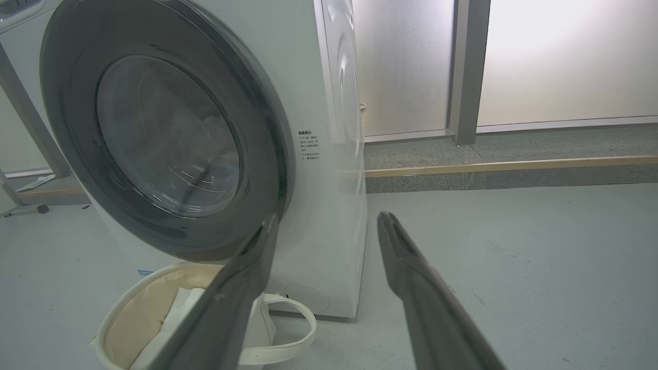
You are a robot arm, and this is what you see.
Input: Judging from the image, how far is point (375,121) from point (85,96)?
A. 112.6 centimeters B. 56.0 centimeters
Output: A
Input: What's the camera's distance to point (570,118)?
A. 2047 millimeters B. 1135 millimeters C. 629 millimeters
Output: B
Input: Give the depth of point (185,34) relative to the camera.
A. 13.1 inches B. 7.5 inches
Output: A
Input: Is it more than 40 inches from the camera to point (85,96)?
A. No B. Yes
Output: A
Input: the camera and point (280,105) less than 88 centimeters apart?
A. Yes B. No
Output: A
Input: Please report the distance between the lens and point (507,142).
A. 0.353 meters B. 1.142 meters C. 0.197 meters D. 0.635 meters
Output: B
